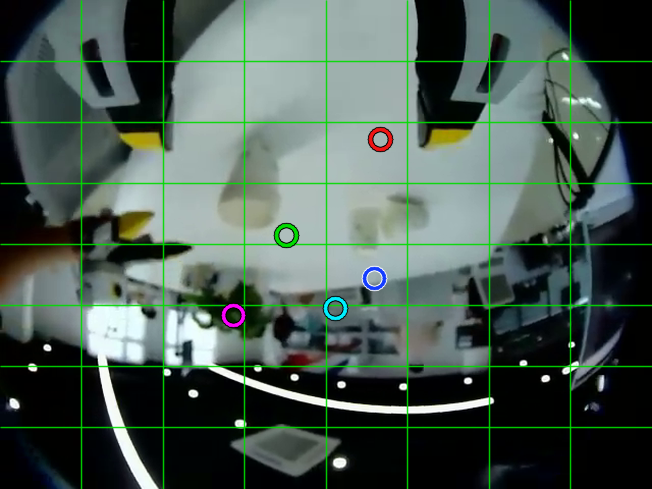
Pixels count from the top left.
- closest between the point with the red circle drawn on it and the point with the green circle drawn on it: the point with the red circle drawn on it
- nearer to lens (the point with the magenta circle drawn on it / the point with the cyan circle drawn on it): the point with the magenta circle drawn on it
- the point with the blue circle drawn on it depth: 105.2 centimetres
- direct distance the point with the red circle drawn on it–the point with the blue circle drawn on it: 90.2 centimetres
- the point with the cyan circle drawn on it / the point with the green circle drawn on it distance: 275.7 centimetres
